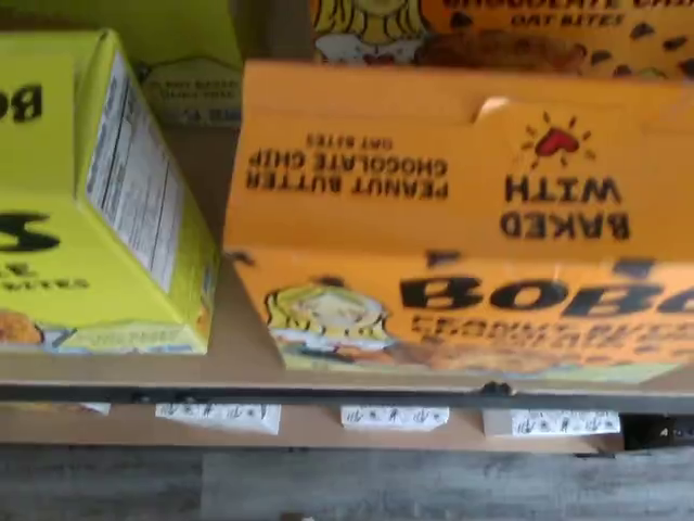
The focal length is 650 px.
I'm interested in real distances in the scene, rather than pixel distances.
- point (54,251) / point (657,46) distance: 21.4 cm
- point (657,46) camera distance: 23.8 cm
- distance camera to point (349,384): 28.8 cm
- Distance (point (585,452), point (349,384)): 72.6 cm
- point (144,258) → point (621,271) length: 13.4 cm
